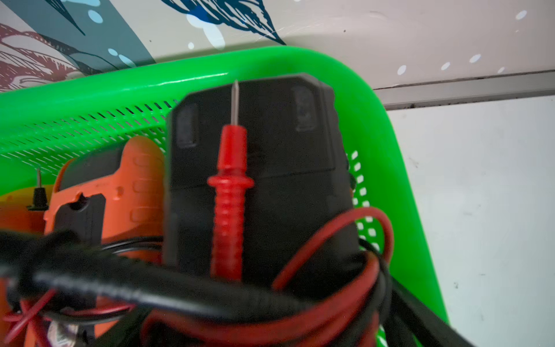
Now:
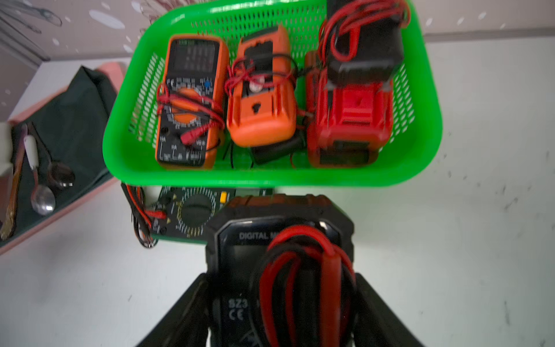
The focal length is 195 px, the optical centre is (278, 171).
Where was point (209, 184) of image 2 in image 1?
out of view
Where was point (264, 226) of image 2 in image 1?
moved
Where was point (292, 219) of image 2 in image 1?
moved
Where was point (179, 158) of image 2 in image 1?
out of view
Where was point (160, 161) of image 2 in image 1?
out of view
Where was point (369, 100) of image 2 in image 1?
out of view
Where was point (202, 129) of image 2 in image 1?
out of view
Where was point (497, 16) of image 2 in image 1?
[494, 60]
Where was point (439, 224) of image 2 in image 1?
out of view
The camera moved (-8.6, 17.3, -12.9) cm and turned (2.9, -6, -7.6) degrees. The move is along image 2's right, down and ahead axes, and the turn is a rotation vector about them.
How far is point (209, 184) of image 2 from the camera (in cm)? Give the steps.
In image 1: out of view, so can't triangulate
Depth ≈ 19.9 cm
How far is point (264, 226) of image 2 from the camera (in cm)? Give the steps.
In image 1: it moved, so can't triangulate
Depth ≈ 8.2 cm
